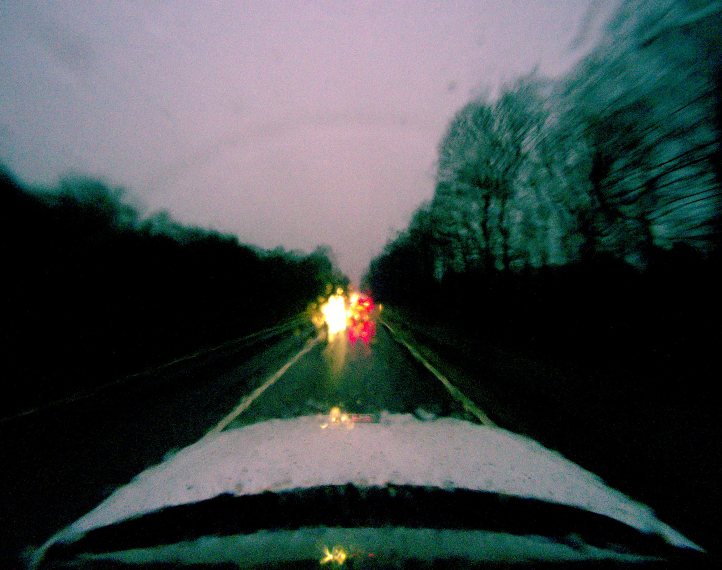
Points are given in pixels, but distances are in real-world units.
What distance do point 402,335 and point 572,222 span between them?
847cm

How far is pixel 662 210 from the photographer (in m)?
10.8

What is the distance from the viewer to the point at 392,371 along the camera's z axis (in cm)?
629

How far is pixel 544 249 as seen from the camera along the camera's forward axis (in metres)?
18.3

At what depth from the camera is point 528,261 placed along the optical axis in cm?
1851

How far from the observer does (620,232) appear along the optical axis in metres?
13.6

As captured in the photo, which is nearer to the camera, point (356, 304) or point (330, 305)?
point (356, 304)

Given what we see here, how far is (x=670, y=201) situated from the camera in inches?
411

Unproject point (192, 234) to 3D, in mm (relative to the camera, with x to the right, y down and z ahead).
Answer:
(-16120, -4648, 29399)

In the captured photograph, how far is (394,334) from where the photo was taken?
13821 millimetres

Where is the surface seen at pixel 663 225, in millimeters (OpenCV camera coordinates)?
(10673, -2055, 11180)

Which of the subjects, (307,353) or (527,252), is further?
(527,252)

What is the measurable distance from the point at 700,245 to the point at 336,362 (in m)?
11.5

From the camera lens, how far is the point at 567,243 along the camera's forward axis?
14078 millimetres

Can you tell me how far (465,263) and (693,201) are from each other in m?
17.3

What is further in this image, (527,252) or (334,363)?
(527,252)

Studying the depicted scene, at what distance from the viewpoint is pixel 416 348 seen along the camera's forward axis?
31.0 feet

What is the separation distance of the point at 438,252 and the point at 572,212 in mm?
14193

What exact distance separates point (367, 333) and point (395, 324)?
648 cm

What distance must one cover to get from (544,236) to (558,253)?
579 cm

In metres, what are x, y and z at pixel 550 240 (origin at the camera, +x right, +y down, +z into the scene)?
(11.89, -2.71, 19.77)

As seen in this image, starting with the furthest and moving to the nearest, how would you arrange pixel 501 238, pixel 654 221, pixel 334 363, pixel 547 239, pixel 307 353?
pixel 501 238 → pixel 547 239 → pixel 654 221 → pixel 307 353 → pixel 334 363

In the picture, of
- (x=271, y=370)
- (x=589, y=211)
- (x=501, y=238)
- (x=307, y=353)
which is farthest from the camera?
(x=501, y=238)
